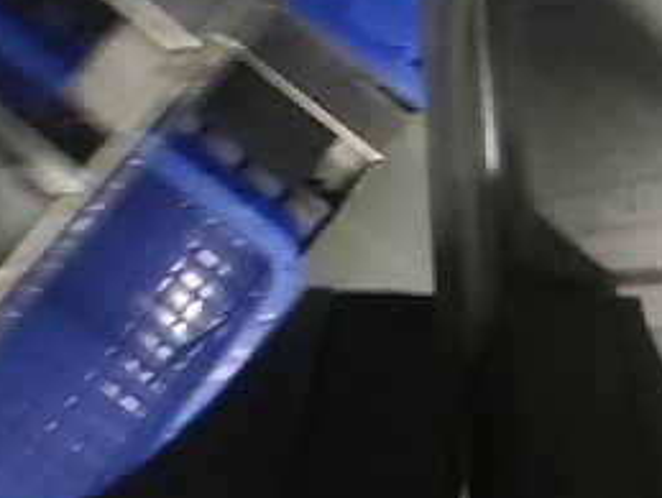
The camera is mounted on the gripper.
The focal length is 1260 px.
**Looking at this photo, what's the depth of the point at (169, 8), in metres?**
0.328 metres

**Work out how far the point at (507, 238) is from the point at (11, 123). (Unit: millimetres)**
229 millimetres

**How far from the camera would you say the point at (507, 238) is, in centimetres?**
11.6 centimetres

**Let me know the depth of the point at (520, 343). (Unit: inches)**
3.8 inches

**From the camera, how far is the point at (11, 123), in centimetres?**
32.2 centimetres

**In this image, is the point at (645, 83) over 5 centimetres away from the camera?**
yes

